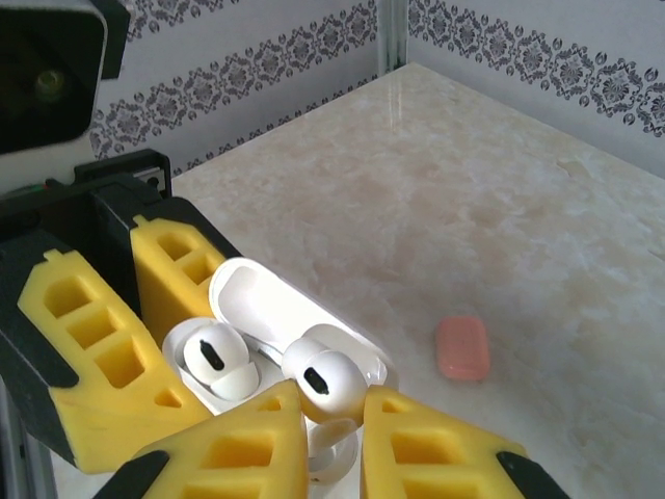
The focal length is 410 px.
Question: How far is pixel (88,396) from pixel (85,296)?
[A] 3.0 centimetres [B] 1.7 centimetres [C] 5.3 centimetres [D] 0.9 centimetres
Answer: A

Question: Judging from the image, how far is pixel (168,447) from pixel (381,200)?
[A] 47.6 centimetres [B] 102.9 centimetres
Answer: A

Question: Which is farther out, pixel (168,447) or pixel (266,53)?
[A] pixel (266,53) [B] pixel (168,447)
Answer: A

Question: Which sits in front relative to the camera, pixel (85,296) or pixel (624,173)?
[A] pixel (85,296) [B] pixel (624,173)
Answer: A

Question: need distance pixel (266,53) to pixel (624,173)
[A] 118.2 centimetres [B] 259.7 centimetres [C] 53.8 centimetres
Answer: C

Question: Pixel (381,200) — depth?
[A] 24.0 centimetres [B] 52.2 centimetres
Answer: B

